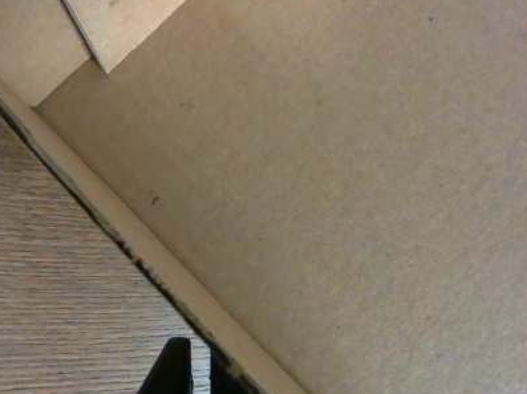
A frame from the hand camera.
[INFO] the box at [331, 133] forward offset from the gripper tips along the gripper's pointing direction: 8 cm
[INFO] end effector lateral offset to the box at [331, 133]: 5 cm right
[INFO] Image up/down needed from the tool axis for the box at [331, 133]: Up
